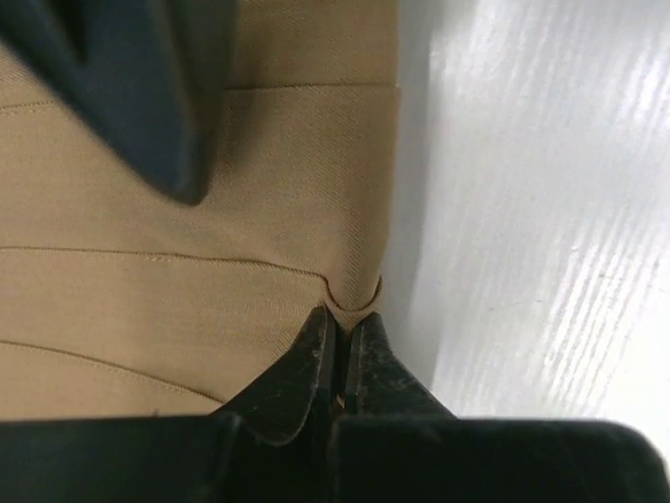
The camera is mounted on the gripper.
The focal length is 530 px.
**Distance of the surface at [130, 287] from the lens in m? No need to be exact.**
About 0.18 m.

**I'm wondering how far the surface at [646, 228] is from the brown skirt near [140, 268]. (in m) No need to be exact.**
About 0.16 m.

**Distance, the surface at [69, 411] to the surface at [460, 184] in m? No need to be exact.**
About 0.17 m.

**What depth would a depth sensor at the camera report for the surface at [69, 411] in m? No need to be exact.**
About 0.20 m.

